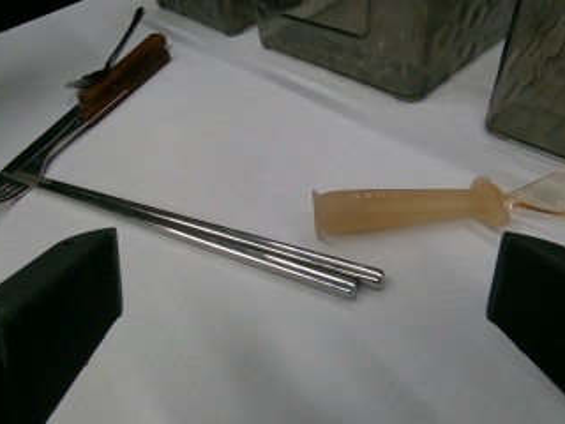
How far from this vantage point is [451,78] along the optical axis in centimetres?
23.9

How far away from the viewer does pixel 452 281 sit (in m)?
0.15

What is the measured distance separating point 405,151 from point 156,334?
0.15 meters

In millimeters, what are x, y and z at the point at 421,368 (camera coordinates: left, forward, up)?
(-47, 132, -53)

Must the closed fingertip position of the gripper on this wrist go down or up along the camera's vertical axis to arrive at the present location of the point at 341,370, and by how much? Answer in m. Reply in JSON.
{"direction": "down", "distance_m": 0.047}

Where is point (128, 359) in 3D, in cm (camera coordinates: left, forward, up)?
(6.1, 14.8, -5.9)

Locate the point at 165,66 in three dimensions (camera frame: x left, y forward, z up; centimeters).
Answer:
(9.9, 31.6, 12.2)

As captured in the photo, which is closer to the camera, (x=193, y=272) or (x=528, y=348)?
(x=528, y=348)

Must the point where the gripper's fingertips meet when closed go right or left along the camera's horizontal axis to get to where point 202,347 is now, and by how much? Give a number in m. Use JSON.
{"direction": "left", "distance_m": 0.035}

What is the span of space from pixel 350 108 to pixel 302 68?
0.06 meters

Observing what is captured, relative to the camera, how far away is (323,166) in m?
0.20

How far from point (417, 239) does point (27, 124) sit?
0.974 feet

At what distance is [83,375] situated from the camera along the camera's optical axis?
0.479ft

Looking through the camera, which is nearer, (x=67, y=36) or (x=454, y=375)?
(x=454, y=375)

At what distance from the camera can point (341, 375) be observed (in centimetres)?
13.4

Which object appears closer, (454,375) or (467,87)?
(454,375)

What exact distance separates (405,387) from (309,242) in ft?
0.23

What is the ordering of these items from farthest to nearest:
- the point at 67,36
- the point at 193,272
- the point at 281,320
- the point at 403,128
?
1. the point at 67,36
2. the point at 403,128
3. the point at 193,272
4. the point at 281,320

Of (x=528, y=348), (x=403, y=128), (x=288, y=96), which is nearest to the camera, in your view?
(x=528, y=348)

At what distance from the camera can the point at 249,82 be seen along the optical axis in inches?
10.86

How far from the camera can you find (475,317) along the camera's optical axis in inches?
5.54

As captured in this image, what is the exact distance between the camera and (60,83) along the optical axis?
12.91 inches

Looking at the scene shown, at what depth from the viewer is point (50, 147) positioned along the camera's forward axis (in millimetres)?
256

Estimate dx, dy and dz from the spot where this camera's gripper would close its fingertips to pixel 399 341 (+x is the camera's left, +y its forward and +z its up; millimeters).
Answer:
(-38, 26, -38)

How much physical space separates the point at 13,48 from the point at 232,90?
0.31 meters

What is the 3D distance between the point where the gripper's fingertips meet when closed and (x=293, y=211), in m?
0.07

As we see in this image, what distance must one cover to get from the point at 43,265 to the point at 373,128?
0.19 metres
